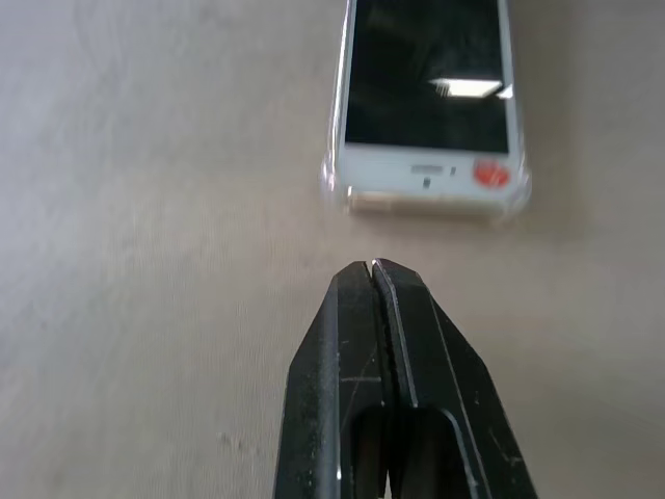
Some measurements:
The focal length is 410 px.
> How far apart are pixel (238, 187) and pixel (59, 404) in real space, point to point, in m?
0.081 m
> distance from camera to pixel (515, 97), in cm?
13.3 cm
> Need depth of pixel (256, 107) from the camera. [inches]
5.7 in
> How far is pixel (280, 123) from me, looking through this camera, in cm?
14.1 cm
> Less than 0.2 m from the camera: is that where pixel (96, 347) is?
yes
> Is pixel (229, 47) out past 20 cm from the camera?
no
